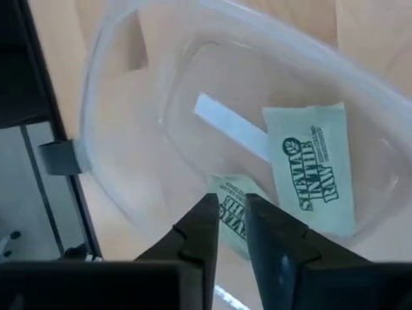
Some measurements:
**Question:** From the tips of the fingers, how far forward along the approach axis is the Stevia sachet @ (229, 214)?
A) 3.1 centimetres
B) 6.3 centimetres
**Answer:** A) 3.1 centimetres

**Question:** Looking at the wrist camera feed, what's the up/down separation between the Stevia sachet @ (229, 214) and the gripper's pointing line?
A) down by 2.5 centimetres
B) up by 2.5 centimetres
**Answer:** A) down by 2.5 centimetres

